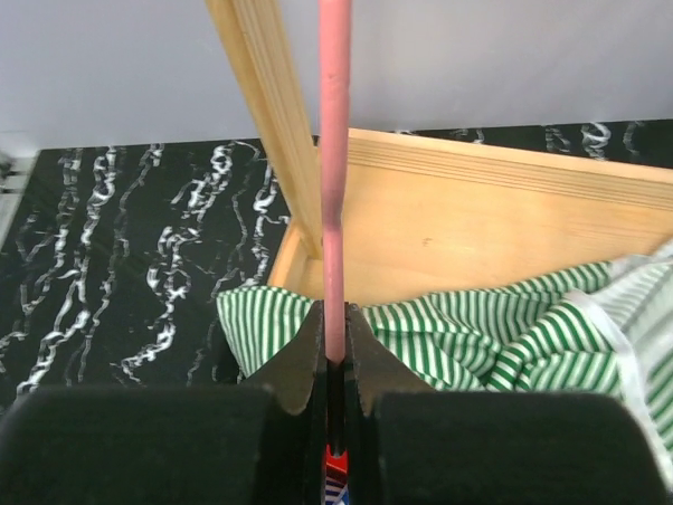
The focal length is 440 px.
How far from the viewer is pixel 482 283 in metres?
0.437

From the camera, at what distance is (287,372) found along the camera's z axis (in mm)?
90

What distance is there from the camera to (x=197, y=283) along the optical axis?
1.604ft

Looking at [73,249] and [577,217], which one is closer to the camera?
[577,217]

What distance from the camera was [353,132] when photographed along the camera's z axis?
484mm

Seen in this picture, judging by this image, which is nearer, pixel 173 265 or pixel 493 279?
pixel 493 279

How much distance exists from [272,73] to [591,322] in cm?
29.0

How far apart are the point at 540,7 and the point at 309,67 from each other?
0.740 feet

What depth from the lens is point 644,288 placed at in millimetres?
386

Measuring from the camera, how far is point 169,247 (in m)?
0.514

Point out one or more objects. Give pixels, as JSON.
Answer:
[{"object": "pink hanger", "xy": [334, 154]}]

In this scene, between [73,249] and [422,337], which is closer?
[422,337]

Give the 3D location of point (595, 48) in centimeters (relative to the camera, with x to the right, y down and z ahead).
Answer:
(25.2, -19.9, 41.7)

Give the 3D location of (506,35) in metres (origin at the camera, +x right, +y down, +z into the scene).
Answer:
(0.162, -0.207, 0.410)

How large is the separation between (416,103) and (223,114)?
0.760 ft

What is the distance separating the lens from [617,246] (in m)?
0.433

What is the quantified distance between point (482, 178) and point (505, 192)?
0.100 feet

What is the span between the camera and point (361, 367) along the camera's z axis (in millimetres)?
86
